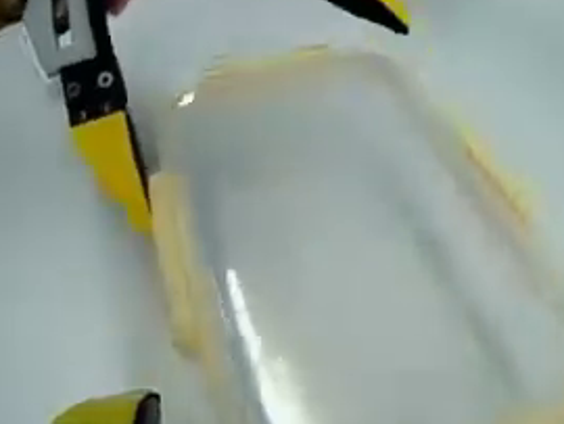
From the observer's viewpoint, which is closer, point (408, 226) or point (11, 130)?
point (408, 226)

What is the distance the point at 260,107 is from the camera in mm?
289

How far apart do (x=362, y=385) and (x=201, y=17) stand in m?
0.361

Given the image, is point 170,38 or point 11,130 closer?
point 11,130

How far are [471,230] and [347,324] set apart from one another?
83 mm

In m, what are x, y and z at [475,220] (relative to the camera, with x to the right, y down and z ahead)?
(0.100, 0.005, 0.216)

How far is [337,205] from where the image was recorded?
230mm

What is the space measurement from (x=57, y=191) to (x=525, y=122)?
1.027 ft

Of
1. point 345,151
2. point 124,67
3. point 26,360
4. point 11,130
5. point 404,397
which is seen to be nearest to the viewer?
point 404,397

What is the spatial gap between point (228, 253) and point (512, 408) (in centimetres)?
14.7

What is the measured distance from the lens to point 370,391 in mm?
164

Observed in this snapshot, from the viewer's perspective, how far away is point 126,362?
0.599ft

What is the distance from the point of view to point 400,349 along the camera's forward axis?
17.5 cm

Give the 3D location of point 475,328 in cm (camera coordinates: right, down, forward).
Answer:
(8.3, 5.2, 17.7)

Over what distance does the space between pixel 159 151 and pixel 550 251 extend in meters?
0.233

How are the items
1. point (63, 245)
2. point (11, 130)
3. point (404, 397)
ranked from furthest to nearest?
point (11, 130)
point (63, 245)
point (404, 397)

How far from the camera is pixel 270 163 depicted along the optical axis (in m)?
0.252

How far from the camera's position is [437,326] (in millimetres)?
180

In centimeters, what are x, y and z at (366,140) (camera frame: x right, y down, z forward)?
(5.0, -4.3, 26.1)

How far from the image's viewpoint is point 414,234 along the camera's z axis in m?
0.213

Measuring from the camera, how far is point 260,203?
0.234 m

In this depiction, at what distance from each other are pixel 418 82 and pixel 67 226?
0.252m

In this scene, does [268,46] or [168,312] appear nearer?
[168,312]
